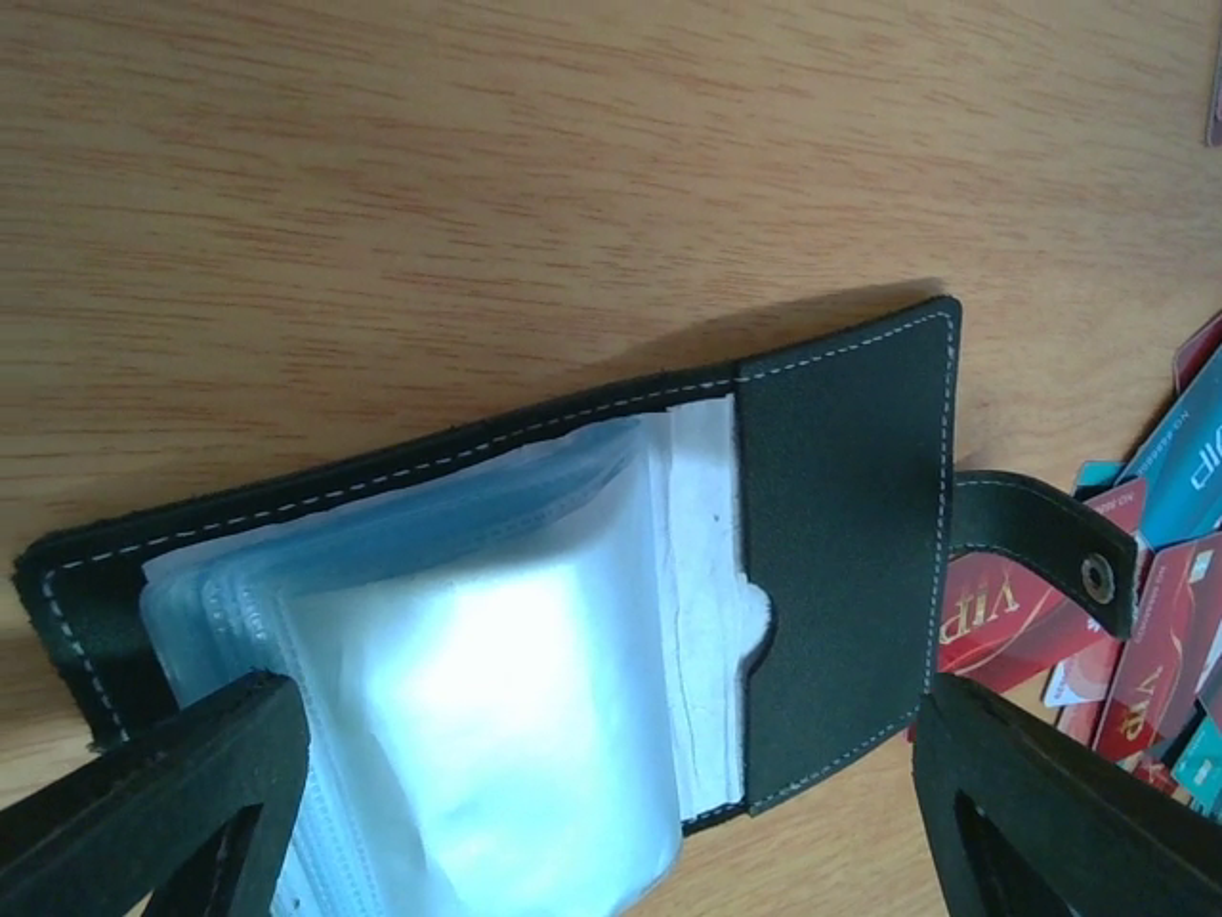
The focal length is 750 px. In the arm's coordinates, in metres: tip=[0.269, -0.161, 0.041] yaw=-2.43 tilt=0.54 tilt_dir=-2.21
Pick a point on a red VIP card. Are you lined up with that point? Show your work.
Red VIP card: pixel (1007, 629)
Where the gripper would land: (557, 656)
Gap right in the picture ≈ 0.140 m
Gap up in the picture ≈ -0.047 m (measured parallel to the ground, though from here the point appears above the landing spot)
Picture right, in the arm's axes = (cos(yaw), sin(yaw)) = (cos(-2.43), sin(-2.43)) = (-0.757, -0.653)
Picture up, in the arm's axes = (-sin(yaw), cos(yaw)) = (0.653, -0.757)
Move = gap right × picture right + gap up × picture up = 0.140 × (-0.757, -0.653) + (-0.047) × (0.653, -0.757) = (-0.137, -0.056) m
Goal = tip + move = (0.269, -0.161) + (-0.137, -0.056) = (0.132, -0.217) m
Length of the move = √((-0.137)² + (-0.056)²) = 0.148 m
Lined up (within 0.02 m)? 0.148 ≥ 0.02, so no
